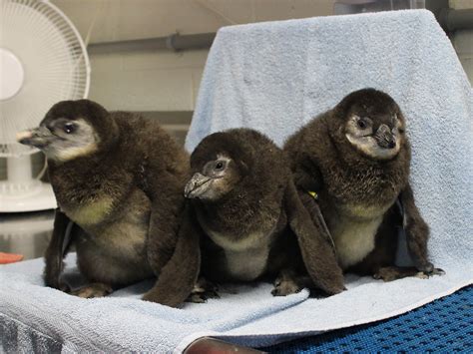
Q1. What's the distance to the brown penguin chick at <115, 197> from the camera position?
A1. I'd estimate 47 inches.

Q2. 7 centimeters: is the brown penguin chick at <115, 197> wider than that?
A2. yes

